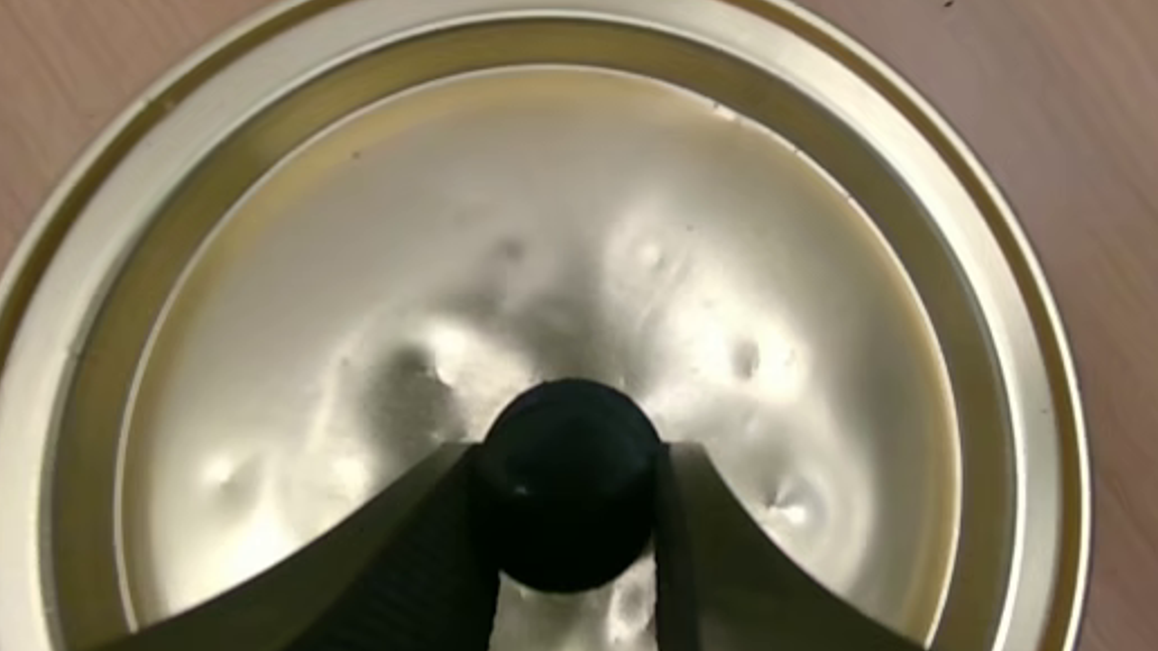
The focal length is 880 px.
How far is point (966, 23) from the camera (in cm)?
23.5
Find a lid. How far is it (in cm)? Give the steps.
Location: (474, 173)
Edge pixels: (24, 241), (1032, 261)
Span in pixels = sqrt((1032 - 24)**2 + (261 - 241)**2) = 1008 px
Physical span ~ 16.0 cm
Depth = focal length * physical span / span in pixels = 880 * 16.0 / 1008 = 14.0 cm
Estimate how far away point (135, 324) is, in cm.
13.5
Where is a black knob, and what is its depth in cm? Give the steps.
Location: (564, 477)
Edge pixels: (551, 591), (576, 379)
Span in pixels = sqrt((576 - 551)**2 + (591 - 379)**2) = 213 px
Physical span ~ 2.9 cm
Depth = focal length * physical span / span in pixels = 880 * 2.9 / 213 = 12.0 cm
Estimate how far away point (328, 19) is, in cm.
14.0
